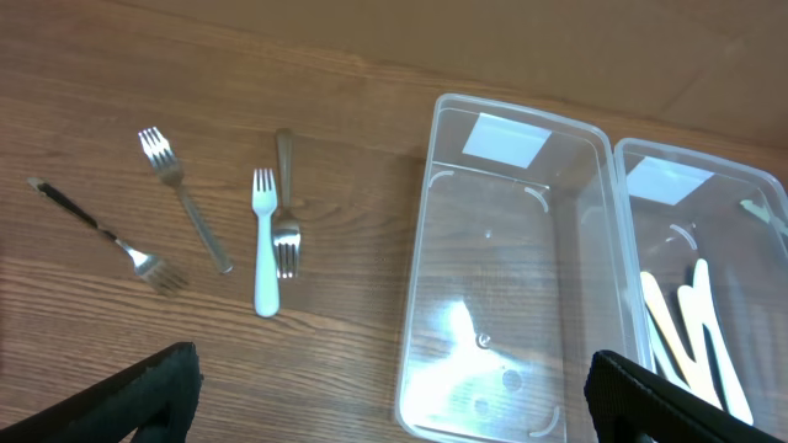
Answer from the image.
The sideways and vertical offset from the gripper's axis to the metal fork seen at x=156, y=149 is 253 millimeters to the left and 43 millimeters down.
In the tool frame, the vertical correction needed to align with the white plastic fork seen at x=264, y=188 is 83 millimeters down.
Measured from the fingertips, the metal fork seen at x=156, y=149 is 427 millimeters away.
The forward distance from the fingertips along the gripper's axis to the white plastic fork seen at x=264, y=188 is 326 millimeters.
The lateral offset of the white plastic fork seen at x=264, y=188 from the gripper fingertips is 140 millimeters to the left.
